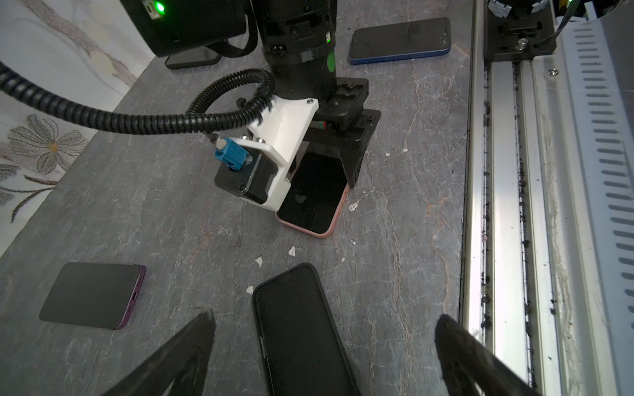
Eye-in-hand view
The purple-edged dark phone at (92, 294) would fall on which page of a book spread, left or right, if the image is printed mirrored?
right

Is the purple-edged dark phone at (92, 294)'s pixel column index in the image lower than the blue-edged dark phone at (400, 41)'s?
yes

